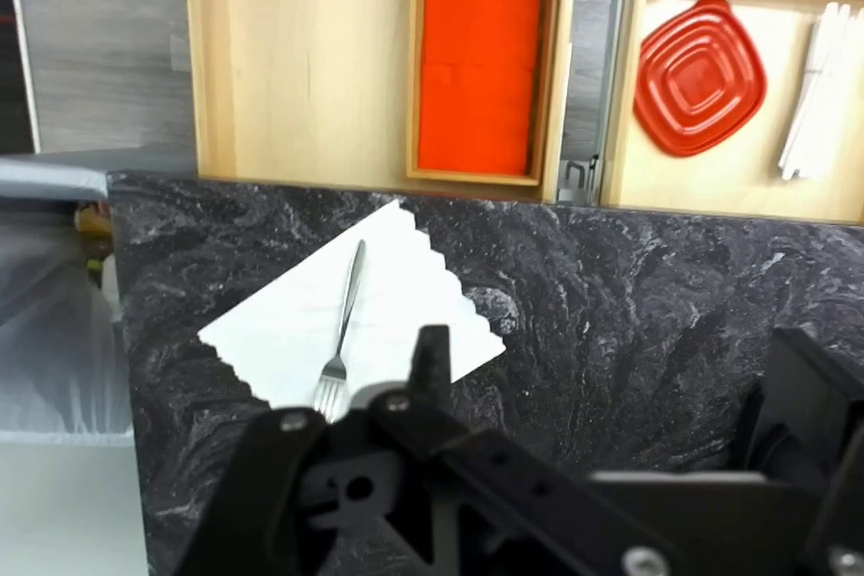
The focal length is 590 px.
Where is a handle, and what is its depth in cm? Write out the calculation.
Position in the image: (359, 250)
Edge pixels: (338, 355), (361, 240)
Size in the image = √((361 - 338)² + (355 - 240)²) = 117 px
Actual size ≈ 12.2 cm
Depth = focal length · actual size / size in the image = 590 · 12.2 / 117 = 61.5 cm
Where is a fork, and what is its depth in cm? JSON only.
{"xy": [334, 373], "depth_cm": 60.5}
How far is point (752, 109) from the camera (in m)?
0.72
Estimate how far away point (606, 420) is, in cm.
65.9
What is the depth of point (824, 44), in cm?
70.4
